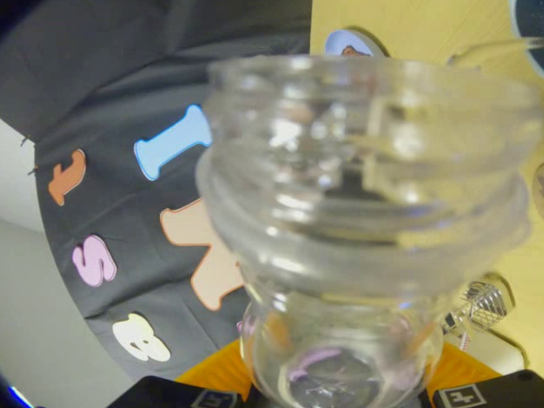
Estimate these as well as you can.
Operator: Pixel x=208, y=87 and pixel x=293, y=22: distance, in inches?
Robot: 15.9 inches
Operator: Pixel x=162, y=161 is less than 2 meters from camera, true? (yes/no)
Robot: Yes
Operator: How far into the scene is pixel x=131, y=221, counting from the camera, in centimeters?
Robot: 83.2 centimeters
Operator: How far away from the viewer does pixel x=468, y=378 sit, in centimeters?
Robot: 6.1 centimeters
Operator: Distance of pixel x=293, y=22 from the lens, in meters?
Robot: 0.765 meters
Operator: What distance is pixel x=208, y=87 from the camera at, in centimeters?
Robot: 83.2 centimeters
